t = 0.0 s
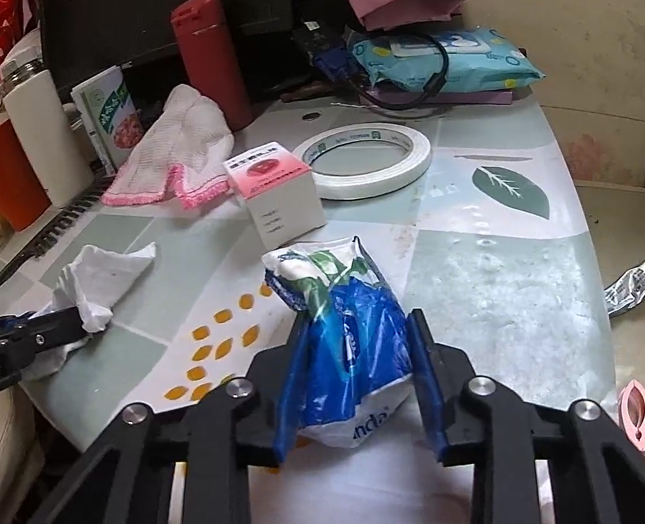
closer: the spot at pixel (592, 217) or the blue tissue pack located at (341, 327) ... The blue tissue pack located at (341, 327)
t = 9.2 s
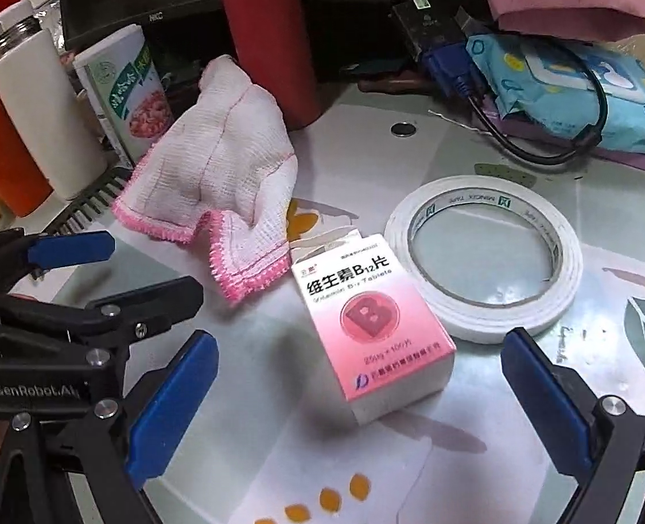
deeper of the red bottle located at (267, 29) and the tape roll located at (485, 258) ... The red bottle
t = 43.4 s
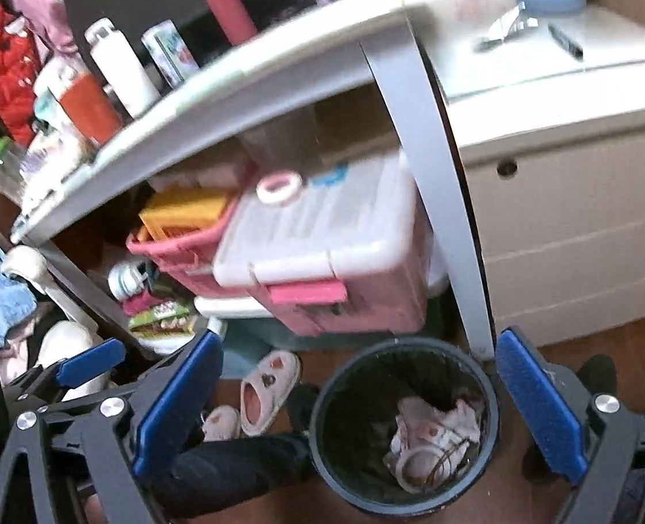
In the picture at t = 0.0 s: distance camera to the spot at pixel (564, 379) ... 10.2 centimeters
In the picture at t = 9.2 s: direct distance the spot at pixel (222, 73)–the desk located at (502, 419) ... 26.0 centimeters
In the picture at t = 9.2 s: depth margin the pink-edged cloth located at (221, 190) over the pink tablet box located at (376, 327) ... 9.5 centimeters
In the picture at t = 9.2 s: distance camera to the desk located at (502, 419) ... 11.7 centimeters
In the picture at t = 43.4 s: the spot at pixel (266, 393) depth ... 87.2 centimeters
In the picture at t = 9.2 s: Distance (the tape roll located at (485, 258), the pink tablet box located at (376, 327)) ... 8.6 centimeters
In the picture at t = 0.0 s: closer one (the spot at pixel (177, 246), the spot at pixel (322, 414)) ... The spot at pixel (322, 414)
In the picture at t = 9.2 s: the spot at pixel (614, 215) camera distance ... 16.1 centimeters
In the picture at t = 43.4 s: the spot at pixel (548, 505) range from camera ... 45.2 centimeters
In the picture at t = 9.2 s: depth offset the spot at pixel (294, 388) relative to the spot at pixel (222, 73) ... -7.2 centimeters
